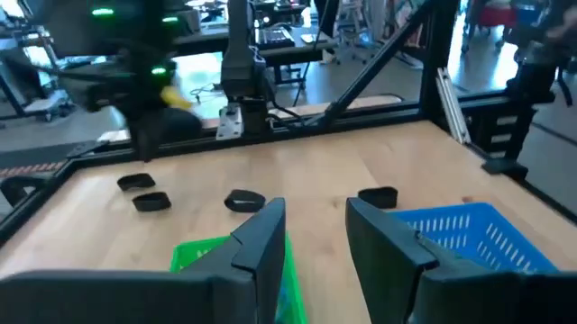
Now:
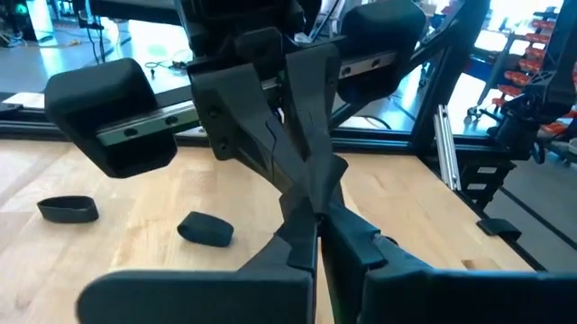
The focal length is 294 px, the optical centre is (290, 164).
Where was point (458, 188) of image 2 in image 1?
[467, 141]
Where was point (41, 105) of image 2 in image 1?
[122, 137]
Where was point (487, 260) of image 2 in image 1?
[488, 195]
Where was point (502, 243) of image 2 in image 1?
[505, 179]
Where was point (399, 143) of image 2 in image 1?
[410, 112]
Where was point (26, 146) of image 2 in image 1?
[116, 167]
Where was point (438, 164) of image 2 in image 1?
[447, 123]
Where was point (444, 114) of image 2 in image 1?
[445, 76]
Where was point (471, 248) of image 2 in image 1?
[473, 188]
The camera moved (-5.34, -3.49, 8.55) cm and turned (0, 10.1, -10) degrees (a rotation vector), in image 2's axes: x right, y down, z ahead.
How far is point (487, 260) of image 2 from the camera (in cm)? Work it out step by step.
Same point in image 1: (488, 195)
Lens distortion: small
With the camera's turn undone = (488, 195) rotated by (0, -10.1, 10) degrees = (413, 219)
Parallax in x = 413 − 487 = -74 px
Pixels from centre = 413 − 290 = 123 px
Depth = (focal length × move right − pixels from centre × move ahead) / parallax = (294 × (-5.34) − 123 × 8.55) / (-74) = (-1569.96 − 1051.65) / (-74) = -2621.61 / (-74) = 35.4 cm
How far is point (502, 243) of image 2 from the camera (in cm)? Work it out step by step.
Same point in image 1: (505, 179)
Lens distortion: small
With the camera's turn undone = (505, 179) rotated by (0, -10.1, 10) degrees = (429, 207)
Parallax in x = 429 − 502 = -73 px
Pixels from centre = 429 − 290 = 139 px
Depth = (focal length × move right − pixels from centre × move ahead) / parallax = (294 × (-5.34) − 139 × 8.55) / (-73) = (-1569.96 − 1188.45) / (-73) = -2758.41 / (-73) = 37.8 cm
